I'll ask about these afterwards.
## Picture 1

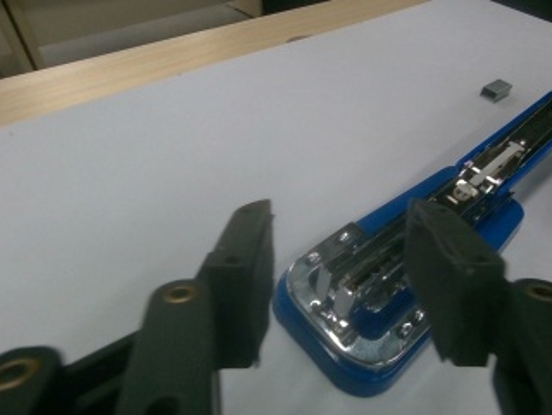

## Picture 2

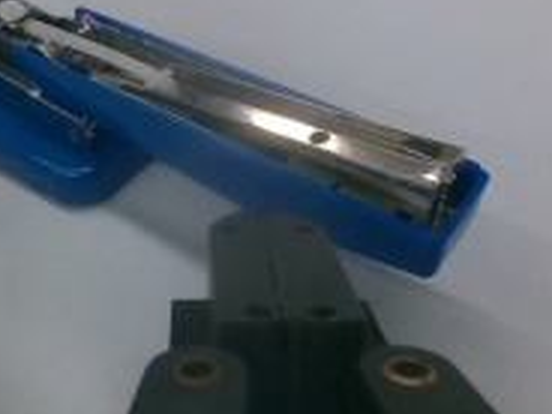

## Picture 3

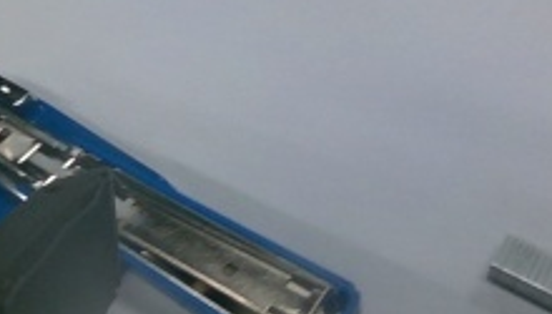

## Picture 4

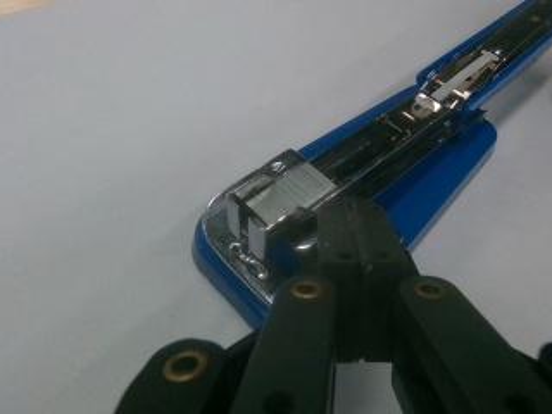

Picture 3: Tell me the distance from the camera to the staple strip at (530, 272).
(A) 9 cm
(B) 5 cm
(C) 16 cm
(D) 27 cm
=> C
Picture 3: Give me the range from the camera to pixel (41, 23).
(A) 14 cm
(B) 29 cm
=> B
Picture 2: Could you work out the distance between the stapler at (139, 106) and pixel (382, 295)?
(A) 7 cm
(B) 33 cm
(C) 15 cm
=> A
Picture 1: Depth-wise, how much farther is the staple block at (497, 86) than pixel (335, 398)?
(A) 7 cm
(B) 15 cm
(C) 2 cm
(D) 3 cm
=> B
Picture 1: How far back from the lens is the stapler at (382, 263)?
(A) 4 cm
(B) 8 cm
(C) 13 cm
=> C
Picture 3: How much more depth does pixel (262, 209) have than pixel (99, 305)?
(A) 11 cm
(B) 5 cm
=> A
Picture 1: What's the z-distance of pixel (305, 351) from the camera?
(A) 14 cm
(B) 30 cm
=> A
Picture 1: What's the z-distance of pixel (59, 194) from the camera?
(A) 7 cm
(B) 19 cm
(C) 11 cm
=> B
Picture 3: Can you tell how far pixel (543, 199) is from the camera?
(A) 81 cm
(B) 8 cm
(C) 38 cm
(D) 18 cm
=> D
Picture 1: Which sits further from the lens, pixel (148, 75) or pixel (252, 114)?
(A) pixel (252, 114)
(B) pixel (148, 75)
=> B
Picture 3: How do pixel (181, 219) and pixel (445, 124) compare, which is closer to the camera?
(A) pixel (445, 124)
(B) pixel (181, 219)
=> B
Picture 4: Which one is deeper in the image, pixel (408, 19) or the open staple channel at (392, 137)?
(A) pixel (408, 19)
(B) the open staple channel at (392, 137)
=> A
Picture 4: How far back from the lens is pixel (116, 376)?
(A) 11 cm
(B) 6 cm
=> A
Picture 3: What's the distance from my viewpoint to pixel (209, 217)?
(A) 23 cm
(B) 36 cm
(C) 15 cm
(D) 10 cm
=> C
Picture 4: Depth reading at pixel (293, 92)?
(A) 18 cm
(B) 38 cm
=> A
